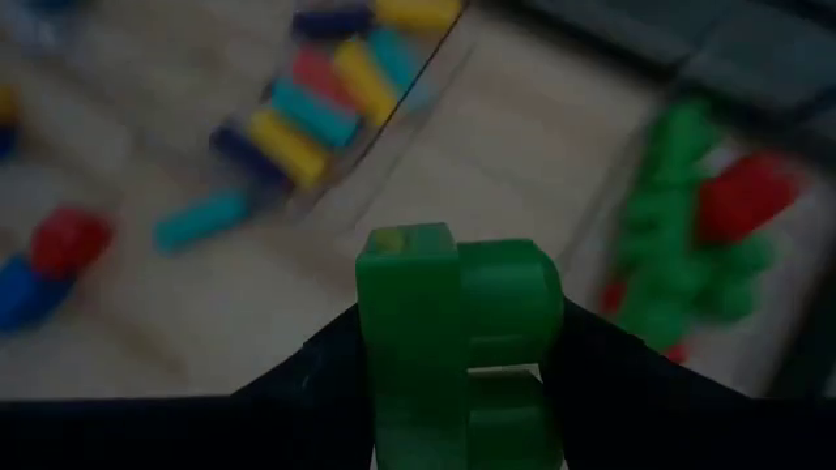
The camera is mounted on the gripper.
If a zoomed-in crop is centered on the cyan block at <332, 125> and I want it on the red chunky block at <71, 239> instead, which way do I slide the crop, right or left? Left.
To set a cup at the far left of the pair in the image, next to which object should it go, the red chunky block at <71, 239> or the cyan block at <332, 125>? The red chunky block.
